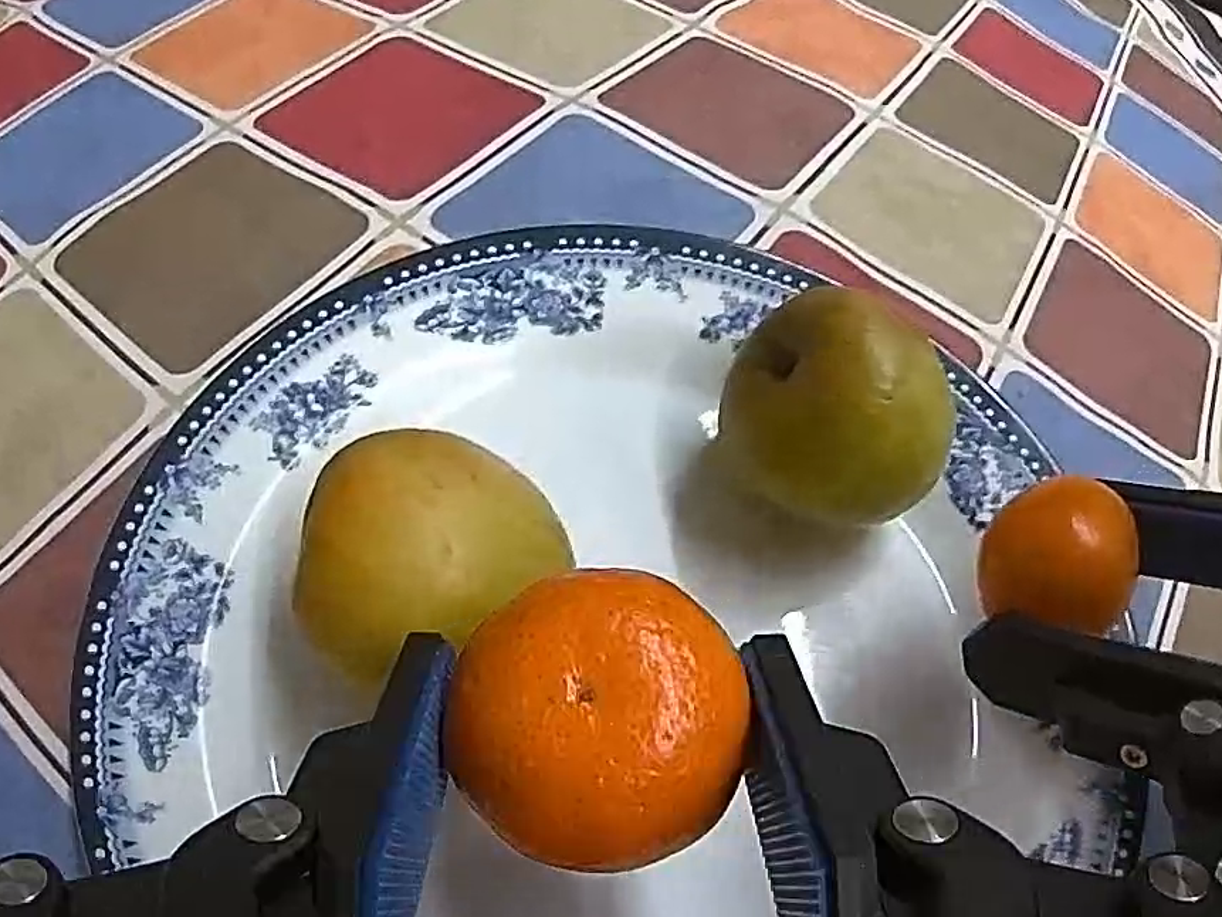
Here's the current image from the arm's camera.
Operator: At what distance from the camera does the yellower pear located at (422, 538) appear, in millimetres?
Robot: 128 mm.
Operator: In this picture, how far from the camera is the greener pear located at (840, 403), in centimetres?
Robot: 15.6 cm.
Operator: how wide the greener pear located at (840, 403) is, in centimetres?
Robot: 4.8 cm.
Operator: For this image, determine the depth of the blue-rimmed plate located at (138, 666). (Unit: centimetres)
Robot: 14.2 cm.
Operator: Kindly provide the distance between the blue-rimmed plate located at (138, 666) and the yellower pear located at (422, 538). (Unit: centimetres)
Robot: 6.7 cm.
